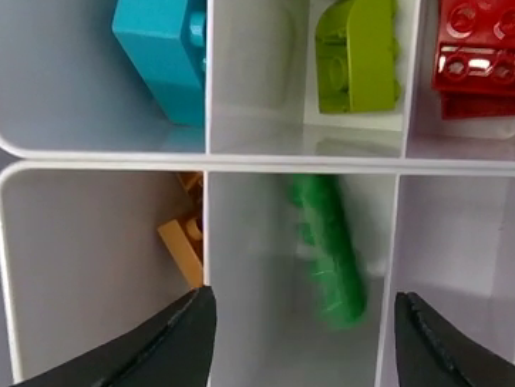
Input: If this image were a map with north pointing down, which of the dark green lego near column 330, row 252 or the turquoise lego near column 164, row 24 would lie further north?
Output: the dark green lego
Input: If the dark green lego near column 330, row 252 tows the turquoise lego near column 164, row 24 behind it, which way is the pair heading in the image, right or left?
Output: right
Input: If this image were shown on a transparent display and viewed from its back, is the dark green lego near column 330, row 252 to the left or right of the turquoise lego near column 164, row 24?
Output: left
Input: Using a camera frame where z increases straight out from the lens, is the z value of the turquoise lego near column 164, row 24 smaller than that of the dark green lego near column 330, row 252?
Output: yes
